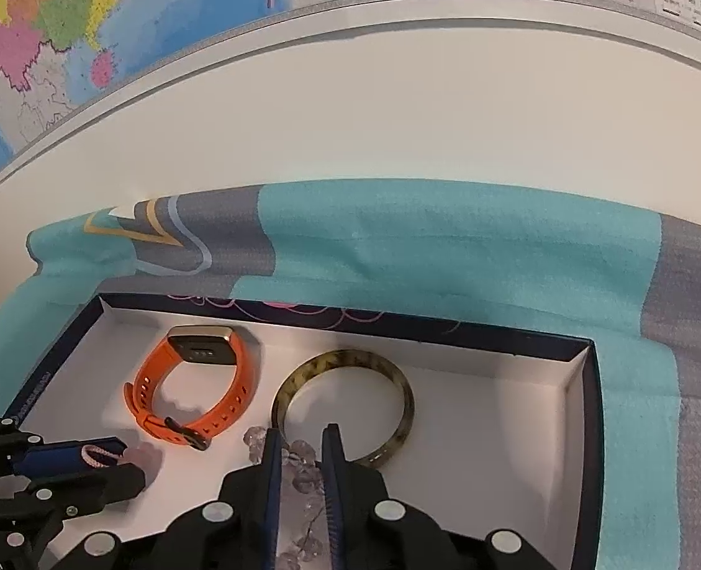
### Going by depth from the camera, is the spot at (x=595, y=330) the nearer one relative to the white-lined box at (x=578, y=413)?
No.

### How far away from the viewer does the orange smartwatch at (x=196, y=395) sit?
17.9 centimetres.

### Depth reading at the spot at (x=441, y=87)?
18.1 centimetres.

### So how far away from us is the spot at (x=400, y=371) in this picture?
15.9 centimetres.

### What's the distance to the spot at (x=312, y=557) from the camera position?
11.0 centimetres.

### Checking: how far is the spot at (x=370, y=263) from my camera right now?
24.2 centimetres.

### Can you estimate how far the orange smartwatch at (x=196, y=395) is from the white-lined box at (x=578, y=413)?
17.9 centimetres.

